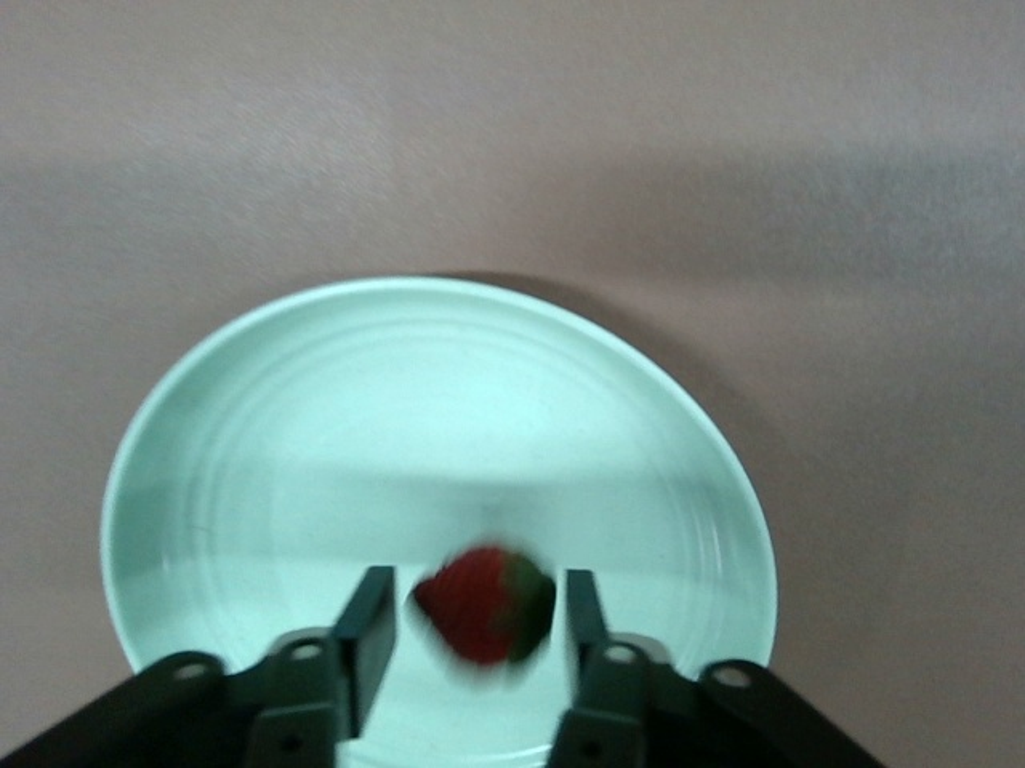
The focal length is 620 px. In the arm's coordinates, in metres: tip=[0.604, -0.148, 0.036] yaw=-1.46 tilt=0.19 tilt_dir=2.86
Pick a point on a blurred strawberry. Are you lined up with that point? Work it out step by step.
Blurred strawberry: at (481, 605)
Where the gripper would land: (478, 625)
Gap right in the image ≈ 0.001 m
Gap up in the image ≈ 0.005 m
Image right, in the arm's axes = (cos(yaw), sin(yaw)) = (cos(-1.46), sin(-1.46)) = (0.111, -0.994)
Image up, in the arm's axes = (-sin(yaw), cos(yaw)) = (0.994, 0.111)
Move = gap right · image right + gap up · image up = 0.001 · (0.111, -0.994) + 0.005 · (0.994, 0.111) = (0.005, 0.000) m
Goal = tip + move = (0.604, -0.148) + (0.005, 0.000) = (0.609, -0.148) m
Length of the move = √(0.005² + 0.000²) = 0.005 m
Lined up (within 0.02 m)? 0.005 < 0.02, so yes
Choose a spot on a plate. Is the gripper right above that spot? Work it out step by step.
Plate: at (402, 416)
Where the gripper would land: (478, 625)
Gap right in the image ≈ -0.026 m
Gap up in the image ≈ 0.046 m
Image right, in the arm's axes = (cos(yaw), sin(yaw)) = (cos(-1.46), sin(-1.46)) = (0.111, -0.994)
Image up, in the arm's axes = (-sin(yaw), cos(yaw)) = (0.994, 0.111)
Move = gap right · image right + gap up · image up = -0.026 · (0.111, -0.994) + 0.046 · (0.994, 0.111) = (0.043, 0.031) m
Goal = tip + move = (0.604, -0.148) + (0.043, 0.031) = (0.647, -0.117) m
Length of the move = √(0.043² + 0.031²) = 0.053 m
Lined up (within 0.02 m)? 0.053 ≥ 0.02, so no
